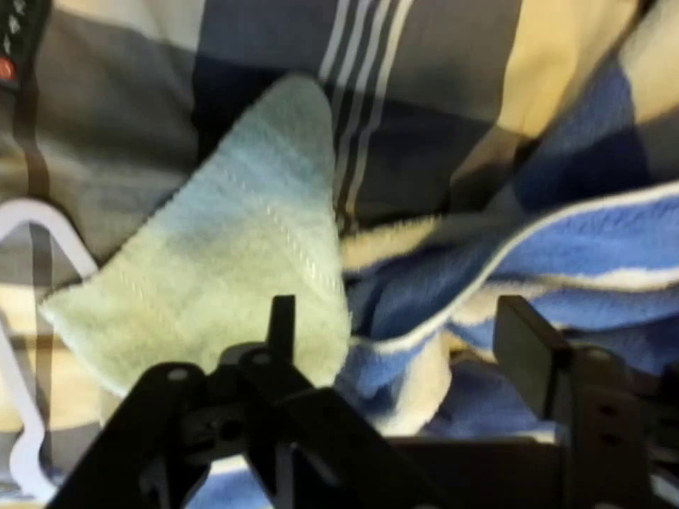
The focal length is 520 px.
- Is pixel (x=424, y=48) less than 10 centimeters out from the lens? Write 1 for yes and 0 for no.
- 0
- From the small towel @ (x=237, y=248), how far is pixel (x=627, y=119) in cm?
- 20.7 centimeters
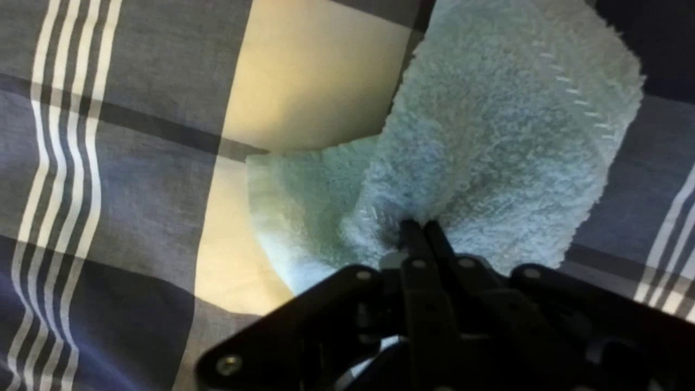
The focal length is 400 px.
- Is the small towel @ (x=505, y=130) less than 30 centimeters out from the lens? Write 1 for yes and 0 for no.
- 1
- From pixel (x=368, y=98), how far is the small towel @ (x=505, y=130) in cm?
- 6.3 centimeters
